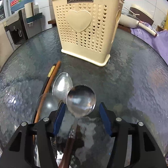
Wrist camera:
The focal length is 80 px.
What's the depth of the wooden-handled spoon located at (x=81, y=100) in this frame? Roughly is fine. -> 11cm
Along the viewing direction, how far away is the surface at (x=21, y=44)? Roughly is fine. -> 28cm
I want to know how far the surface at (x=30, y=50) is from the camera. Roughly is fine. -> 24cm
